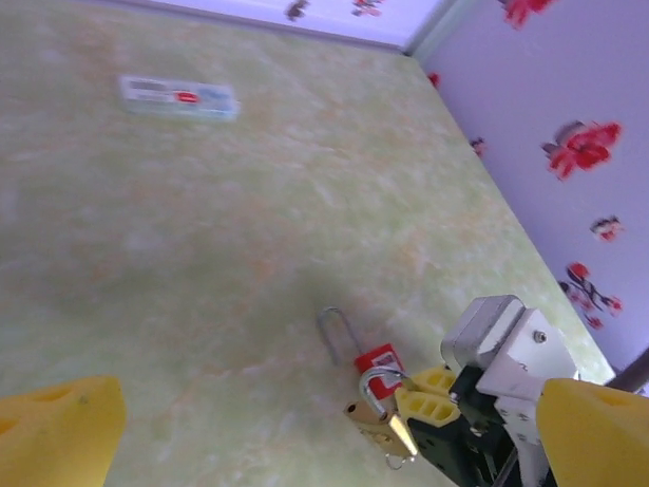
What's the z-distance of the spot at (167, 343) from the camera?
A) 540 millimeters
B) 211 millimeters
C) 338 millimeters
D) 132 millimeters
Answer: C) 338 millimeters
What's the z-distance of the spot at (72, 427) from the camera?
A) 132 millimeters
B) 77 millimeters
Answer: B) 77 millimeters
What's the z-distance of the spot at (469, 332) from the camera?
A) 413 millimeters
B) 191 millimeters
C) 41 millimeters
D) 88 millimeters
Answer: B) 191 millimeters
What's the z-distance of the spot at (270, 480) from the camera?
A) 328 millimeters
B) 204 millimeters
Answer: A) 328 millimeters
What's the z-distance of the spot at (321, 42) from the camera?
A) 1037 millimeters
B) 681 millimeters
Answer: B) 681 millimeters
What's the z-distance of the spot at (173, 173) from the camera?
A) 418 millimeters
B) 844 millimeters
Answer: A) 418 millimeters
